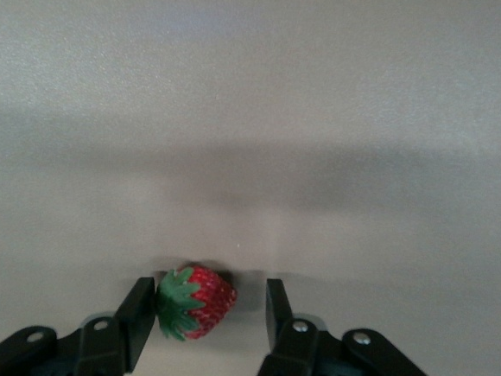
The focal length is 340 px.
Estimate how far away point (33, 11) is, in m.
0.14
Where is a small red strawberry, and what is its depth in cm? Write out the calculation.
Position in the image: (194, 298)
Opposite edges: (164, 334), (214, 272)
Size in the image = √((214 − 164)² + (334 − 272)²) = 80 px
Real size ≈ 3.3 cm
Distance = focal length × real size / size in the image = 340 × 3.3 / 80 = 14.0 cm
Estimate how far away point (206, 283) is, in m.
0.14
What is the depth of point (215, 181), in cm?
15.2
